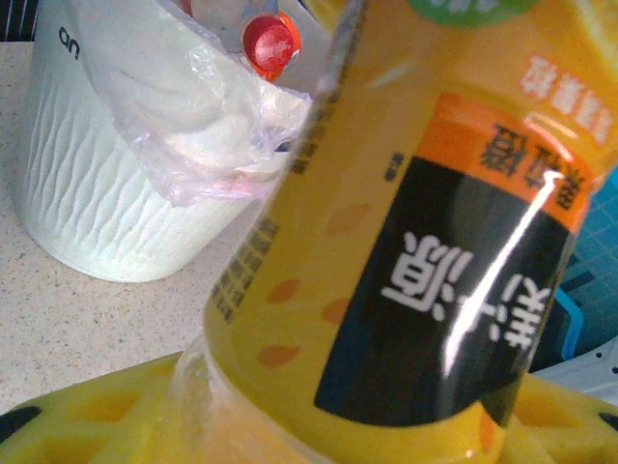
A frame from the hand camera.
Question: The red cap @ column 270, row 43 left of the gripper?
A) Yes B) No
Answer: A

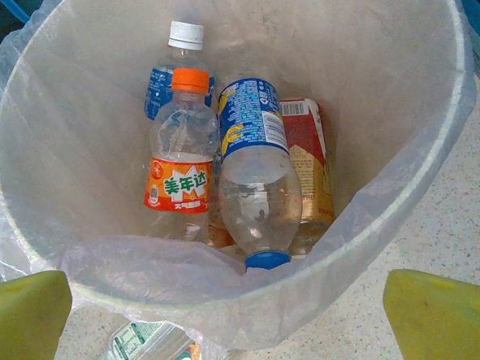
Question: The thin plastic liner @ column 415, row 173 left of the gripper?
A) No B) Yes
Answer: A

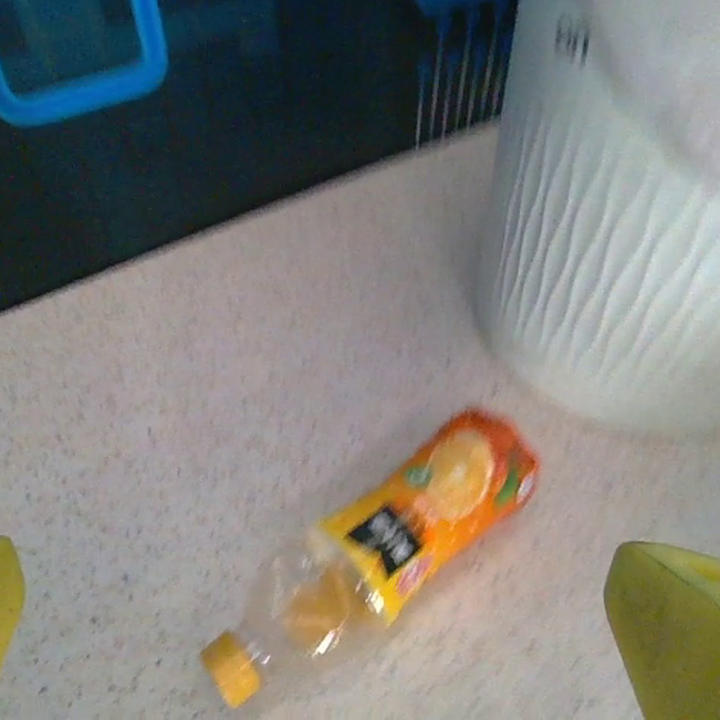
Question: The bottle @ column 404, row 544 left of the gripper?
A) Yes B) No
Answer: B

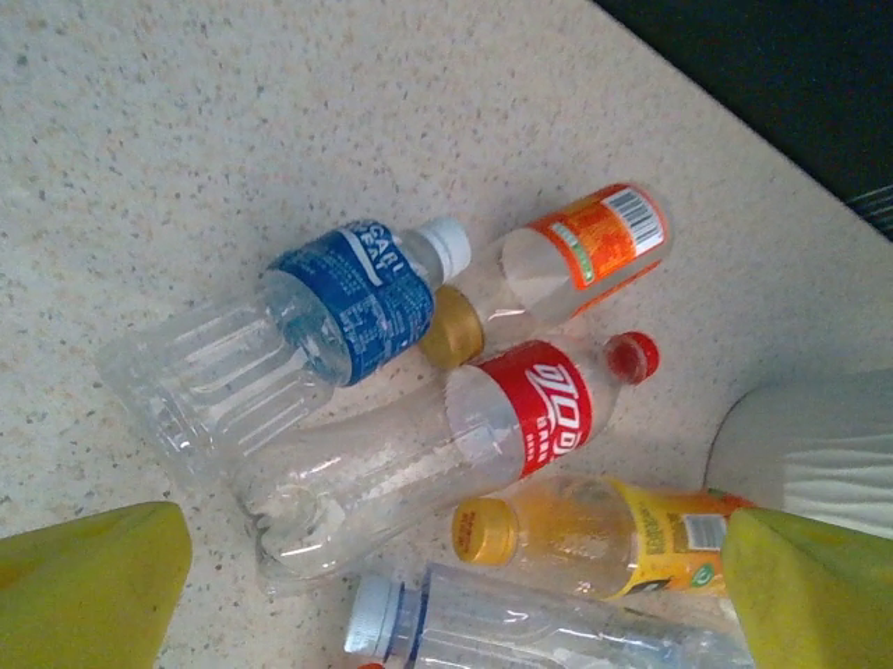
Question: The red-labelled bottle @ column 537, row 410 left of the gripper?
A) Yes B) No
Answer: B

